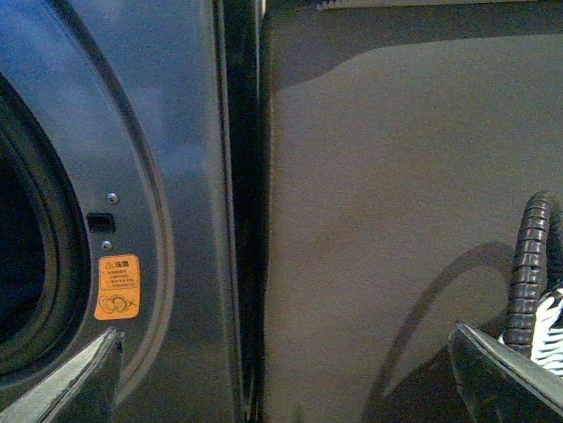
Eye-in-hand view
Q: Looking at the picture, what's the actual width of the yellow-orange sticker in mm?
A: ~34 millimetres.
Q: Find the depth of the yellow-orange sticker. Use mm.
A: ~304 millimetres.
